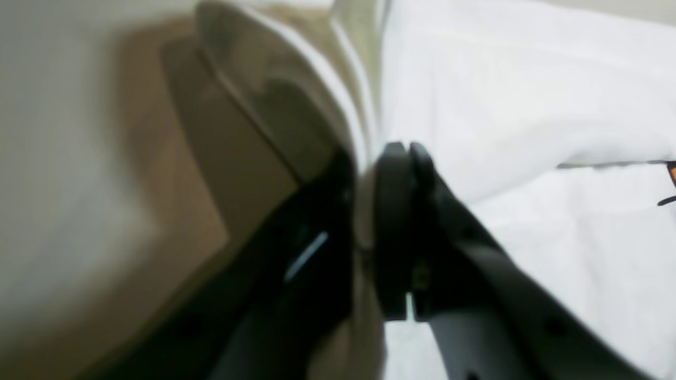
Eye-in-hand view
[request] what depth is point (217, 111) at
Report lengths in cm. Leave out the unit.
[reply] 13.4
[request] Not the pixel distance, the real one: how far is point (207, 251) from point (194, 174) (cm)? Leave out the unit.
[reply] 2.3
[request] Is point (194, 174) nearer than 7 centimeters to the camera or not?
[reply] no
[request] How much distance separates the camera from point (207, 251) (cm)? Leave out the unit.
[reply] 12.6
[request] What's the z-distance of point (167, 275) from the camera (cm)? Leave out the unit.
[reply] 12.1
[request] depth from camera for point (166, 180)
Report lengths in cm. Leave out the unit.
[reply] 12.7
